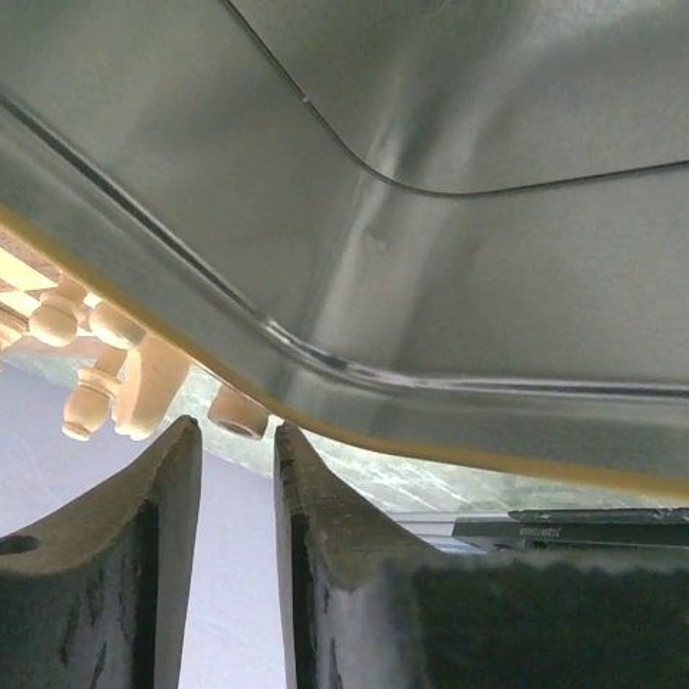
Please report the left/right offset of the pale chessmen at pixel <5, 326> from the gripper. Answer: left by 0.104 m
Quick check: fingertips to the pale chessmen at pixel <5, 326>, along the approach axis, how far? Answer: about 0.090 m
